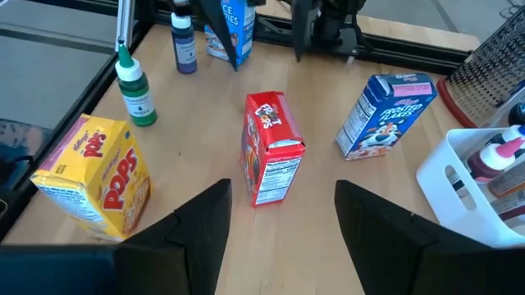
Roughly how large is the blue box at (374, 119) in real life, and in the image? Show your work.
Actual span ≈ 13.4 cm
Edges: (344, 156), (414, 74)
Span in the image = √((414 - 344)² + (156 - 74)²) = 108 px
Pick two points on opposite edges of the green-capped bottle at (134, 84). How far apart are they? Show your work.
Actual span ≈ 3.3 cm
Edges: (121, 89), (147, 80)
Span in the image = √((147 - 121)² + (89 - 80)²) = 28 px
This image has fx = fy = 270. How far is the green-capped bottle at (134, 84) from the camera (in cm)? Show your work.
Distance from the camera = focal length × actual span / span in the image = 270 × 3.3 / 28 = 31.8 cm
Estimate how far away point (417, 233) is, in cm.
6.3
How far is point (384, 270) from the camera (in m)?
0.072
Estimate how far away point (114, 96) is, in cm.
41.3
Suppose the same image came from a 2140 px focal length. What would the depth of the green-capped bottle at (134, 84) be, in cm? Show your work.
Distance from the camera = focal length × actual span / span in the image = 2140 × 3.3 / 28 = 252.2 cm
